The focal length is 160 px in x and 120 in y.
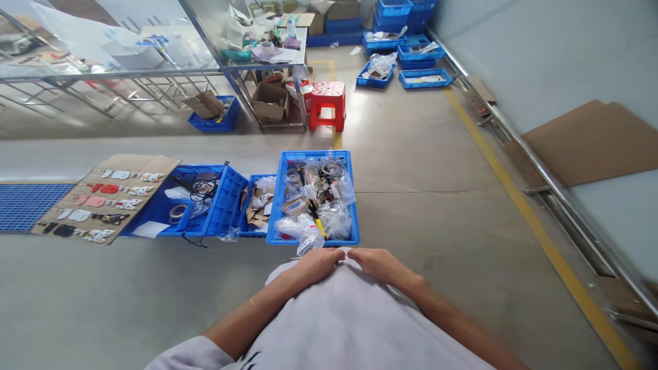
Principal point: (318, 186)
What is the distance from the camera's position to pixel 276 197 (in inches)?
31.33

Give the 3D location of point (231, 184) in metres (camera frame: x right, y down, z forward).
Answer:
(-0.632, -0.020, 1.172)

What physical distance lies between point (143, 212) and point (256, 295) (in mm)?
1264

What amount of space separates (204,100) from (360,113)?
1677mm

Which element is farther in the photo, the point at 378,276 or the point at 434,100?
the point at 434,100

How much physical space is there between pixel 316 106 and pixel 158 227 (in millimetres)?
1773

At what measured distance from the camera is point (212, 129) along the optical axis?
1.868 m

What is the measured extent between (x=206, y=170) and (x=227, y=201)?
37.9 centimetres

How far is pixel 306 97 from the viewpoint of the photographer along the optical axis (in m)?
1.700

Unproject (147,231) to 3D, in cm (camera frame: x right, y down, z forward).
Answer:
(-107.9, 37.5, 101.1)

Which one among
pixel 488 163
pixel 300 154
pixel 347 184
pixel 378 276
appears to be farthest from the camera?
pixel 488 163

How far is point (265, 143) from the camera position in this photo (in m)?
1.926

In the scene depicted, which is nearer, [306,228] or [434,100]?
[306,228]

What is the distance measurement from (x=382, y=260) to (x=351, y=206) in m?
0.413

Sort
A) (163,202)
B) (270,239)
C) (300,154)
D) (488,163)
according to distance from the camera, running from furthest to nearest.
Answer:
(488,163) → (163,202) → (300,154) → (270,239)

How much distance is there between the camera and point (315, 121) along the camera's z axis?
1.744 m

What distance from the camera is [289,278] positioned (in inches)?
12.69

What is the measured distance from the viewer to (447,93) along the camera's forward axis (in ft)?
6.507

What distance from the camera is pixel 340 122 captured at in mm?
1700

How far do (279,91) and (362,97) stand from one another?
106.0cm

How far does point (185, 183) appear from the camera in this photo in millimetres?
1179

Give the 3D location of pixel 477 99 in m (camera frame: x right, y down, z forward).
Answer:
(1.816, -1.318, 1.832)

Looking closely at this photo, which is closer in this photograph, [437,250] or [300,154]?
[300,154]
